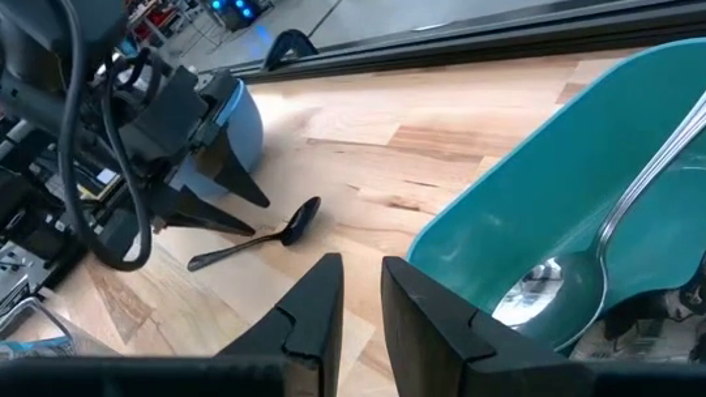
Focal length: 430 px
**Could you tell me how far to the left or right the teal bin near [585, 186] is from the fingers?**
Probably 11.0 centimeters to the right.

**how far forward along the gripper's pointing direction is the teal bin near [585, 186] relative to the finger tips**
I'd say 8.8 centimeters.

